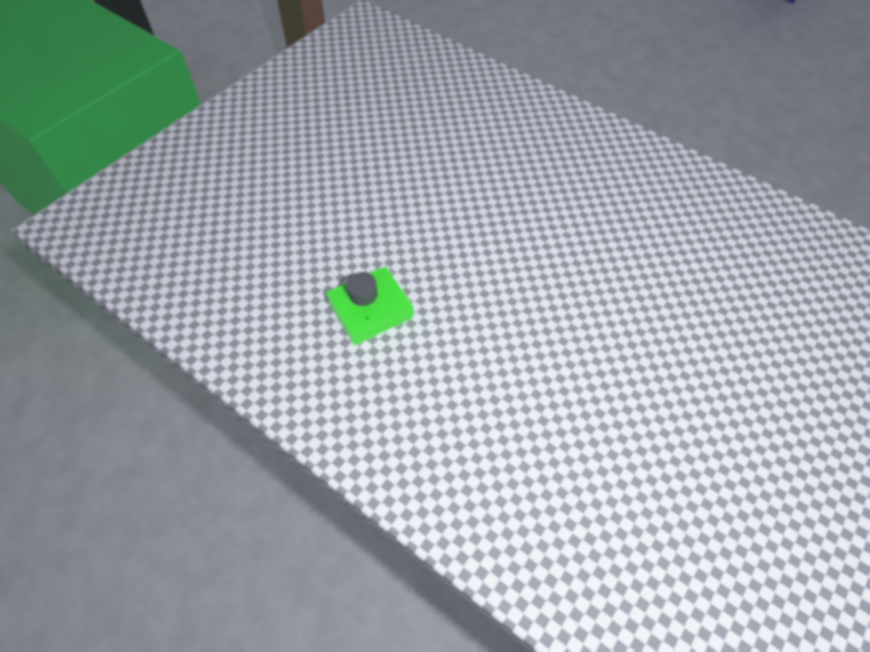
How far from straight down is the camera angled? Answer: 32 degrees
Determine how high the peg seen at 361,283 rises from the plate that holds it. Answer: 18 millimeters
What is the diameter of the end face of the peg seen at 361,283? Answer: 30 millimeters
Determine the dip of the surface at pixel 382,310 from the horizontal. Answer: 1 degree
